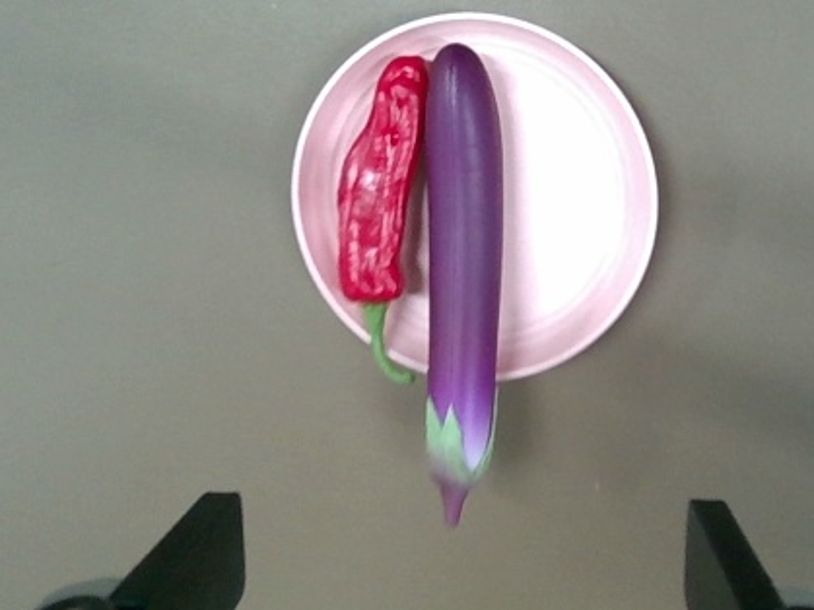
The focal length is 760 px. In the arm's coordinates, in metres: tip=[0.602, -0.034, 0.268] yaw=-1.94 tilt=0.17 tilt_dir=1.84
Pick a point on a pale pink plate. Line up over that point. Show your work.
Pale pink plate: at (577, 164)
Where the gripper would land: (560, 280)
Gap right in the image: about 0.011 m
Gap up in the image: about 0.064 m
Image right, in the arm's axes = (cos(yaw), sin(yaw)) = (cos(-1.94), sin(-1.94)) = (-0.361, -0.933)
Image up, in the arm's axes = (-sin(yaw), cos(yaw)) = (0.933, -0.361)
Move = gap right * image right + gap up * image up = 0.011 * (-0.361, -0.933) + 0.064 * (0.933, -0.361) = (0.056, -0.033) m
New position = tip + move = (0.602, -0.034) + (0.056, -0.033) = (0.658, -0.067) m
Distance to move = sqrt(0.056^2 + (-0.033)^2) = 0.065 m
Lined up to begin with (within 0.02 m)? 0.065 >= 0.02, so no
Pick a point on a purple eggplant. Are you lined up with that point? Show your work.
Purple eggplant: at (461, 113)
Where the gripper would land: (560, 280)
Gap right in the image: about -0.044 m
Gap up in the image: about 0.092 m
Image right, in the arm's axes = (cos(yaw), sin(yaw)) = (cos(-1.94), sin(-1.94)) = (-0.361, -0.933)
Image up, in the arm's axes = (-sin(yaw), cos(yaw)) = (0.933, -0.361)
Move = gap right * image right + gap up * image up = -0.044 * (-0.361, -0.933) + 0.092 * (0.933, -0.361) = (0.102, 0.008) m
New position = tip + move = (0.602, -0.034) + (0.102, 0.008) = (0.704, -0.026) m
Distance to move = sqrt(0.102^2 + 0.008^2) = 0.102 m
Lined up (within 0.02 m)? 0.102 >= 0.02, so no
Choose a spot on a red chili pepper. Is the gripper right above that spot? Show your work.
Red chili pepper: at (379, 168)
Where the gripper would land: (560, 280)
Gap right in the image: about -0.092 m
Gap up in the image: about 0.065 m
Image right, in the arm's axes = (cos(yaw), sin(yaw)) = (cos(-1.94), sin(-1.94)) = (-0.361, -0.933)
Image up, in the arm's axes = (-sin(yaw), cos(yaw)) = (0.933, -0.361)
Move = gap right * image right + gap up * image up = -0.092 * (-0.361, -0.933) + 0.065 * (0.933, -0.361) = (0.094, 0.062) m
New position = tip + move = (0.602, -0.034) + (0.094, 0.062) = (0.696, 0.028) m
Distance to move = sqrt(0.094^2 + 0.062^2) = 0.113 m
Lined up (within 0.02 m)? 0.113 >= 0.02, so no
